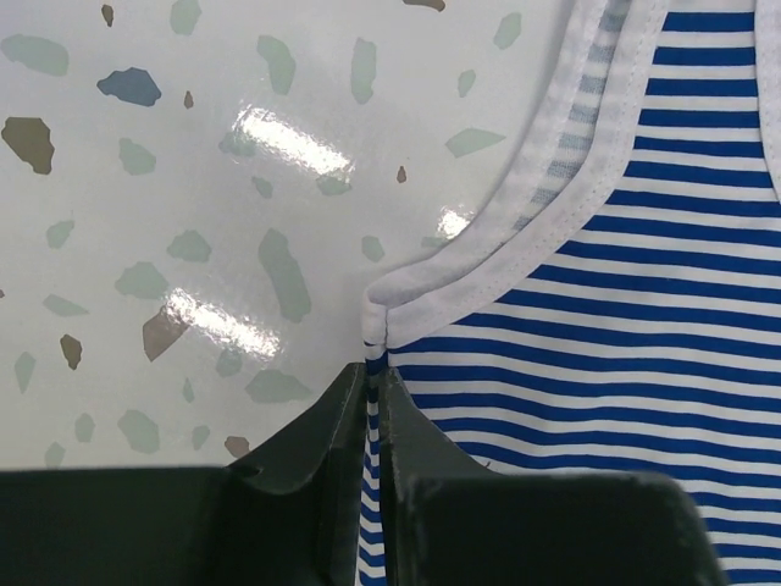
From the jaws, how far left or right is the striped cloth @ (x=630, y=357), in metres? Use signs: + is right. 0.089
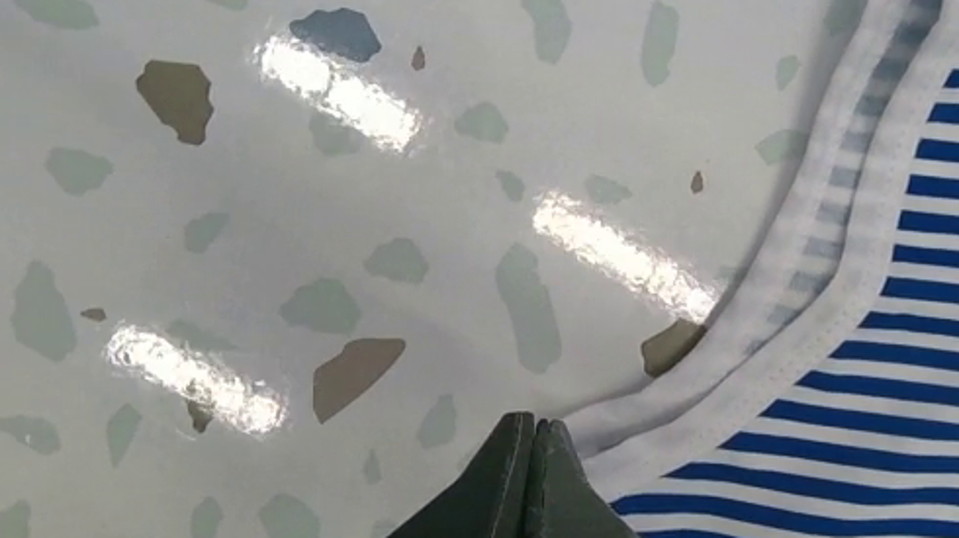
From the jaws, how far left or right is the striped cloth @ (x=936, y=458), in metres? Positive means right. 0.105
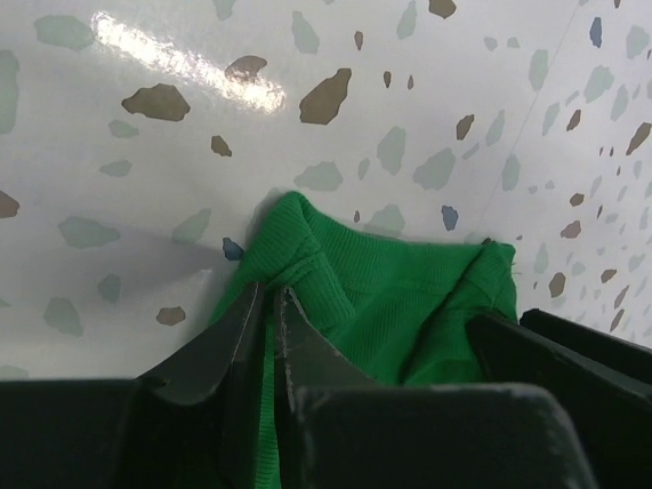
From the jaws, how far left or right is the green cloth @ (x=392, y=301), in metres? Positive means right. 0.052
